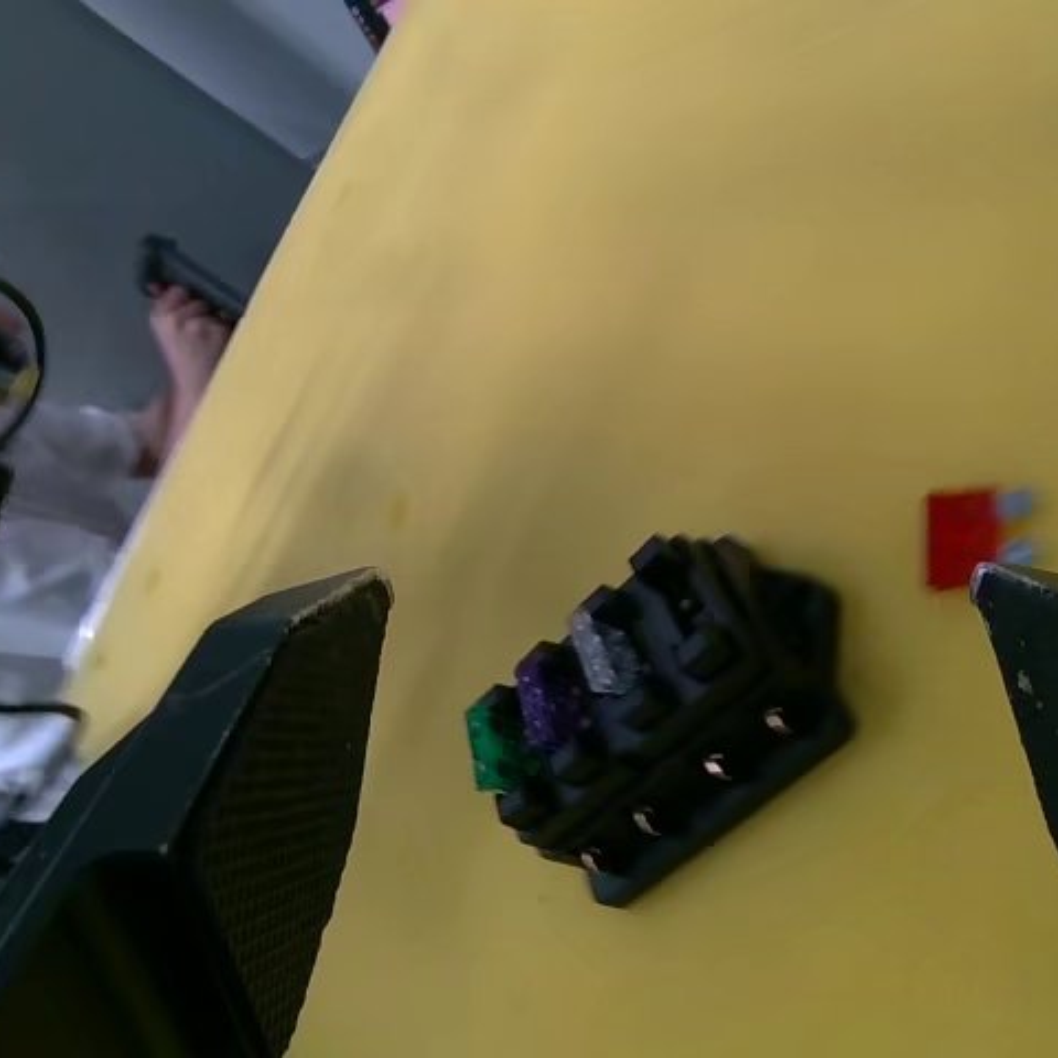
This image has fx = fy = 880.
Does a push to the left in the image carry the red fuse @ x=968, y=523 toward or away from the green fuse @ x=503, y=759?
toward
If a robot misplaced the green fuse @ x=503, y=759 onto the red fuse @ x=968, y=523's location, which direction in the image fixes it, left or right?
left
